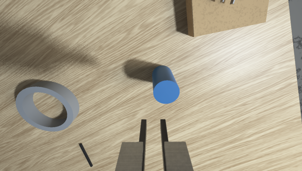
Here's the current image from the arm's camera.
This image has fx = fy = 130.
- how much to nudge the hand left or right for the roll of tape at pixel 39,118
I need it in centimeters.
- Something like 22.2 cm to the left.
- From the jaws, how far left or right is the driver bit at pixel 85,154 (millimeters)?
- Around 157 mm to the left.
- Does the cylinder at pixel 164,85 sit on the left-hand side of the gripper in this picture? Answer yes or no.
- no
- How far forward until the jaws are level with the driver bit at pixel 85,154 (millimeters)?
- Still 119 mm.
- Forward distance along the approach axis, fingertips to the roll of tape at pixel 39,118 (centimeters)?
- The roll of tape at pixel 39,118 is 11.1 cm ahead.
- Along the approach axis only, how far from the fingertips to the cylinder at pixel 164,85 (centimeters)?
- The cylinder at pixel 164,85 is 6.1 cm ahead.
